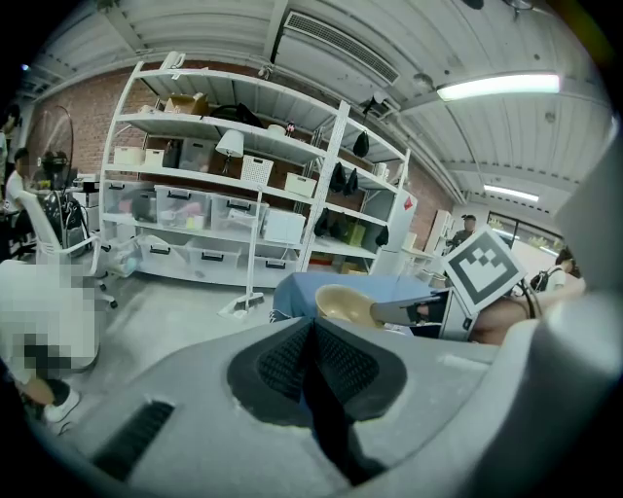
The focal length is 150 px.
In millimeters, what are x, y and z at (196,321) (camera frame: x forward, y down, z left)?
(868, 569, 868)

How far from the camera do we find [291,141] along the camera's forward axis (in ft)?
3.33

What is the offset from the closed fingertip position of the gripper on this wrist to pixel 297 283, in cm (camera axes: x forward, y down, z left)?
(22.6, 3.4, 4.1)

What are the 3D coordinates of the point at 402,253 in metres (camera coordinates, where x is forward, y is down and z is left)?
(2.231, 0.119, -1.529)

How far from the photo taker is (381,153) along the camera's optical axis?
5.185ft

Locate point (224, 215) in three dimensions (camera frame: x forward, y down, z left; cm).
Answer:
(97.8, -22.8, 63.9)

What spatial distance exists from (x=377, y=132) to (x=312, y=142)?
124.4 cm

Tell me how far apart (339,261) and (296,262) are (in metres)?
1.07

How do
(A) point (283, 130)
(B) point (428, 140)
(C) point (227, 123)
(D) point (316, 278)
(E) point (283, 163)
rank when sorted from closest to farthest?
(D) point (316, 278)
(C) point (227, 123)
(A) point (283, 130)
(E) point (283, 163)
(B) point (428, 140)

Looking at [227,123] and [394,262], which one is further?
[394,262]

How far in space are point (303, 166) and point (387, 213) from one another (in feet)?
4.00

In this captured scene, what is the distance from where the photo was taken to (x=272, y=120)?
1.36 meters

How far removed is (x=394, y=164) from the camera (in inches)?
84.43

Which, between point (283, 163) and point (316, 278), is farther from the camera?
point (283, 163)

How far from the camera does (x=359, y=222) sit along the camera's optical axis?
211.3 cm

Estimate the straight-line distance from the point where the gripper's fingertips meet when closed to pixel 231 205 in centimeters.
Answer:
106.2

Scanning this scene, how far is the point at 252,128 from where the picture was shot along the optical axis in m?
0.88

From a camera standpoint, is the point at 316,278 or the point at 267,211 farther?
the point at 267,211

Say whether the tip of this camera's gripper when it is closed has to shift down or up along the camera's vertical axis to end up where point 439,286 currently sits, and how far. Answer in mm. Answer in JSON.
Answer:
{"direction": "down", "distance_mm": 142}

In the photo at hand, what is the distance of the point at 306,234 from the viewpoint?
1.32 meters

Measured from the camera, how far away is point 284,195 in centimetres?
115.6

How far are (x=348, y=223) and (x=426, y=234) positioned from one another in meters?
2.87

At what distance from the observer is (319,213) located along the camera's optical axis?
1.31 meters

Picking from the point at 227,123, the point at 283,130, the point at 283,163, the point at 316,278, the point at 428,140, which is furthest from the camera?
the point at 428,140

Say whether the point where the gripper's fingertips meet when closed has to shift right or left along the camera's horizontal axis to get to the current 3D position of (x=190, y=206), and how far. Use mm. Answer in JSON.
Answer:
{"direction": "left", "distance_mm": 887}

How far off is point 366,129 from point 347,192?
2.288 ft

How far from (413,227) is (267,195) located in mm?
3147
